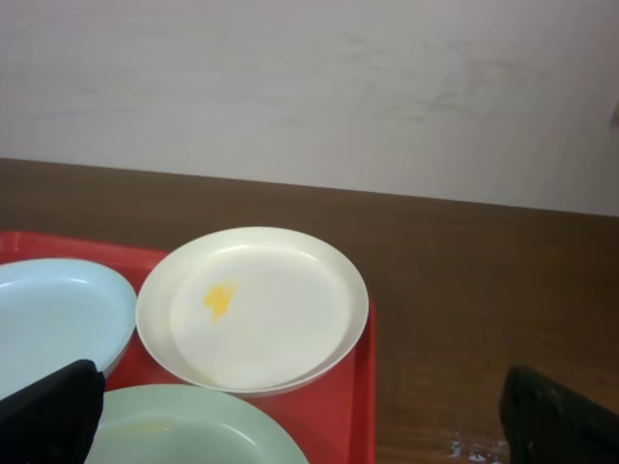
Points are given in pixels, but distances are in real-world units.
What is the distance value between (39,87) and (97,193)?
19.5 centimetres

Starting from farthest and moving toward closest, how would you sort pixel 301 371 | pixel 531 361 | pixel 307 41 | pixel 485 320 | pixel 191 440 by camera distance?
pixel 307 41
pixel 485 320
pixel 531 361
pixel 301 371
pixel 191 440

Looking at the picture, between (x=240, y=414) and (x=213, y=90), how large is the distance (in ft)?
1.480

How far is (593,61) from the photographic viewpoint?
1.671 ft

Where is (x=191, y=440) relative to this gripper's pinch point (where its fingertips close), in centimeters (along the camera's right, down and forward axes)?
(-6.9, 9.2, 15.7)

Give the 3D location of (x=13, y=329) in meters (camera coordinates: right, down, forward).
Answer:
(-0.236, 0.078, 0.326)

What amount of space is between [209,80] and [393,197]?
12.03 inches

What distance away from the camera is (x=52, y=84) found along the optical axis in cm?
59.0

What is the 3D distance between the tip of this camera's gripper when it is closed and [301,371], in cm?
22.0

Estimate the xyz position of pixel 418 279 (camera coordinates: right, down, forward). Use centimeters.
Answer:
(11.2, 4.8, 43.2)

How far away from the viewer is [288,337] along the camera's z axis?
332mm

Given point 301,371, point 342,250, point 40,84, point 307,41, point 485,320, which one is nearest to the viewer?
point 301,371

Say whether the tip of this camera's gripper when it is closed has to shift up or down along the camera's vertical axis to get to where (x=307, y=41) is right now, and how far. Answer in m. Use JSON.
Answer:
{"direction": "up", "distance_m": 0.277}

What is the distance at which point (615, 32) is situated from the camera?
492 millimetres

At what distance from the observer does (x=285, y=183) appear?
630 millimetres

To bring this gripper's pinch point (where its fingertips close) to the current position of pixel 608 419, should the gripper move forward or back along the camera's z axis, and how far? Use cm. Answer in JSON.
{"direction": "back", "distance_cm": 2.7}

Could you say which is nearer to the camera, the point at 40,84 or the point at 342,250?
the point at 342,250

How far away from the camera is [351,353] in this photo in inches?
12.90

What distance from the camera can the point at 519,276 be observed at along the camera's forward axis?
449mm

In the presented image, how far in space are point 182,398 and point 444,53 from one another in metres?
0.487

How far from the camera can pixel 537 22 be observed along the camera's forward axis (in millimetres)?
495

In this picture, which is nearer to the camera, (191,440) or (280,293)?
(191,440)

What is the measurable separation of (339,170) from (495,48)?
25.0 cm

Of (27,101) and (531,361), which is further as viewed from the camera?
(27,101)

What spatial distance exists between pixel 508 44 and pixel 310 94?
251mm

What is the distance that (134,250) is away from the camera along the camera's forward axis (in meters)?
0.418

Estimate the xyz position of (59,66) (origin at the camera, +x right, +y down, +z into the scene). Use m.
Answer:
(-0.352, -0.234, 0.577)
